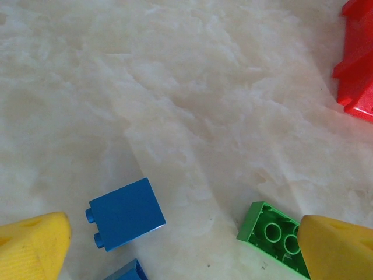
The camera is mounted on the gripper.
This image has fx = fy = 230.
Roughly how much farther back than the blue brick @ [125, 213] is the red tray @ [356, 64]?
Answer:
About 6.6 cm further away.
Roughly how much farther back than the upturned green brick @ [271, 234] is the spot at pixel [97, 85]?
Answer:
About 3.2 cm further away.
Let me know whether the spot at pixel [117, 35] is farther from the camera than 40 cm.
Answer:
No.
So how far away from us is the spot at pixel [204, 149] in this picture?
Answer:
Somewhere near 19.3 cm.
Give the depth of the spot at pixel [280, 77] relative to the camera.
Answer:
22.7 cm, roughly.
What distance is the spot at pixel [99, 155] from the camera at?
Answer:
It's roughly 17.9 cm from the lens.
